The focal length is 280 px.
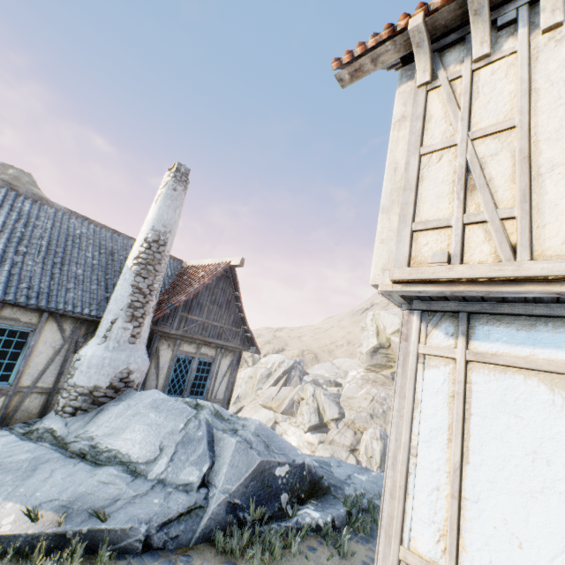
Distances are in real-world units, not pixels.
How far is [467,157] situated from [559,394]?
2149 millimetres

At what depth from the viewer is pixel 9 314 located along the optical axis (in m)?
6.47

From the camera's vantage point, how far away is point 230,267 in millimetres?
10344

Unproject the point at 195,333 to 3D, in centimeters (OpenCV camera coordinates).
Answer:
(-288, 168, 935)

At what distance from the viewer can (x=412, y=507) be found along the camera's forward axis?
101 inches

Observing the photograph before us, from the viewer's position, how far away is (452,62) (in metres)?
3.19

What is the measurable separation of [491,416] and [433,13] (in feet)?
13.9

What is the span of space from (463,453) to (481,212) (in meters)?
2.10

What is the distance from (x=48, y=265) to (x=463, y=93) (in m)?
9.25

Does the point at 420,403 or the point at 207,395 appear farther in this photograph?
the point at 207,395

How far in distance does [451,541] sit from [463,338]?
1.67m

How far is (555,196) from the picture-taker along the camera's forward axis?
7.07 ft

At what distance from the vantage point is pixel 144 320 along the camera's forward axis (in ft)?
25.0

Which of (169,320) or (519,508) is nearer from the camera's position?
(519,508)

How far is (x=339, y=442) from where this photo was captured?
2792cm

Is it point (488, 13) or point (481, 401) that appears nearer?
point (481, 401)

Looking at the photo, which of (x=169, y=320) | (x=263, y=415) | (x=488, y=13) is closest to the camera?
(x=488, y=13)

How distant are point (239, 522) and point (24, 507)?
3.25m

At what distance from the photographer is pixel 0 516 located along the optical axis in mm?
3793

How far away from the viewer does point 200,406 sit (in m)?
7.36

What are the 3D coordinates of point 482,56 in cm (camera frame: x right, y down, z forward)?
(204, -231, 288)

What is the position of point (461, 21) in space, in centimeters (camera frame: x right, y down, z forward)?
(194, -284, 307)

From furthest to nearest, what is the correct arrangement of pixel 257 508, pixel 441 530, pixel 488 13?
pixel 257 508, pixel 488 13, pixel 441 530
